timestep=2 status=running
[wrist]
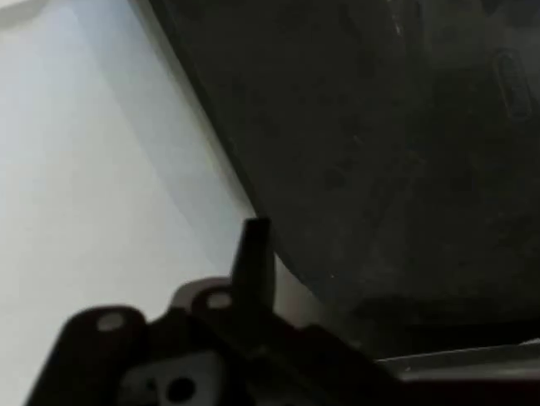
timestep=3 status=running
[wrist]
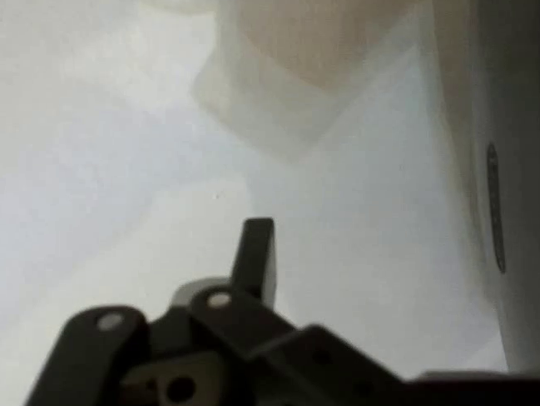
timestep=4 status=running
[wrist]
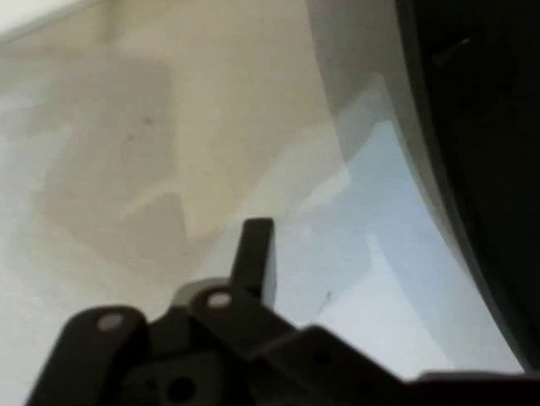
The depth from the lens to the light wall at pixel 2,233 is 200 mm.
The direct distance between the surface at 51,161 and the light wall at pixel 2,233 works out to 27 mm.
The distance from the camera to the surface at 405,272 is 265 mm.
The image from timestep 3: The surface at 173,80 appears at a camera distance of 293 mm.
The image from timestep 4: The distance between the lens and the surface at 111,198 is 214 mm.
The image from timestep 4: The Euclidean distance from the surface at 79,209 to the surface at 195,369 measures 108 mm.
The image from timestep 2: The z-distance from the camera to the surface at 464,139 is 366 mm.
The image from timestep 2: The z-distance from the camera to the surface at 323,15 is 368 mm.
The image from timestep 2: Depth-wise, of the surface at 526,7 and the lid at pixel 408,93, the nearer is the surface at 526,7.
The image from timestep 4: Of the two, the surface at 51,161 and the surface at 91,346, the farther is the surface at 51,161.
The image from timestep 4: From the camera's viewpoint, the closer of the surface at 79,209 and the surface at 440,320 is the surface at 79,209.
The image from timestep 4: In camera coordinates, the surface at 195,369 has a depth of 116 mm.
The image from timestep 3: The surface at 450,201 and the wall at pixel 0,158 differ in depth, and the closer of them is the wall at pixel 0,158.
